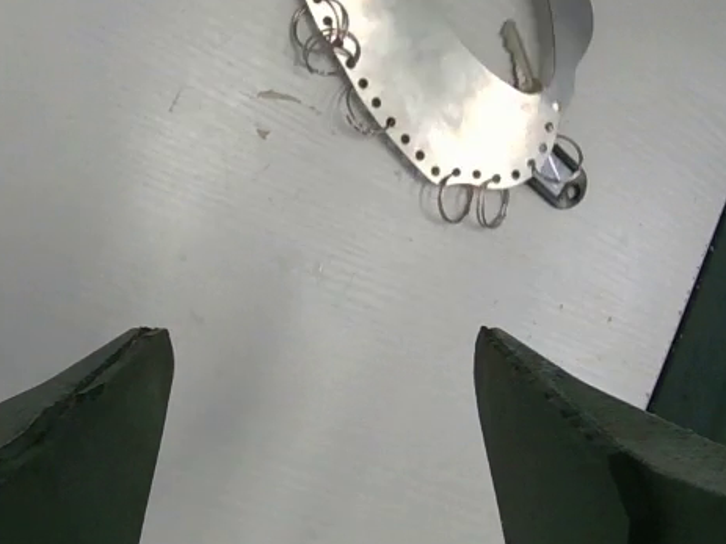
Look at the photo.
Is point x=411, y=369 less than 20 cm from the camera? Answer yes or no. no
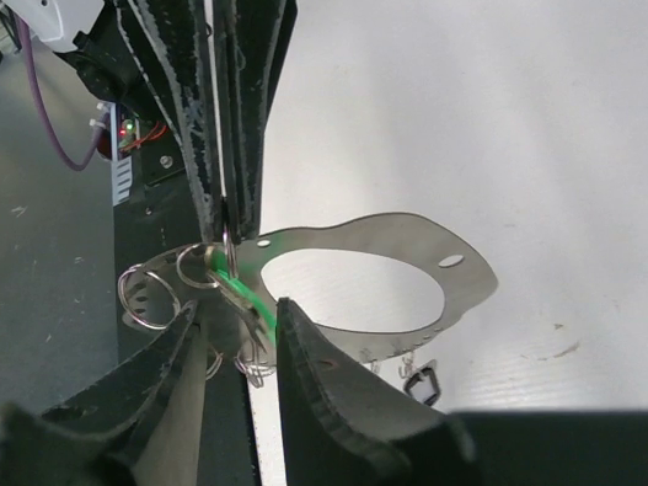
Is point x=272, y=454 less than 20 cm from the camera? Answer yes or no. no
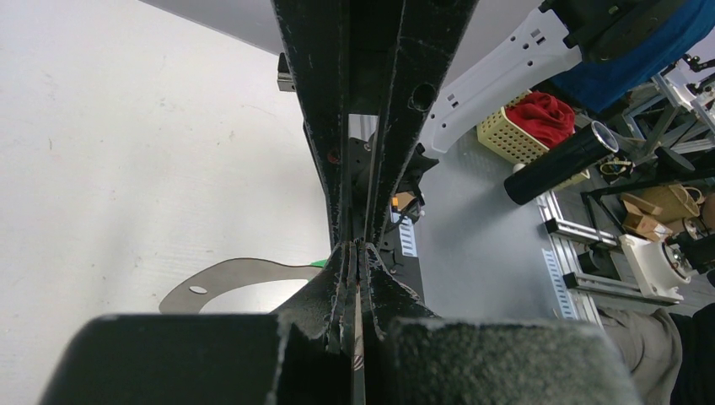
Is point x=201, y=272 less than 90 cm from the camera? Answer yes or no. yes
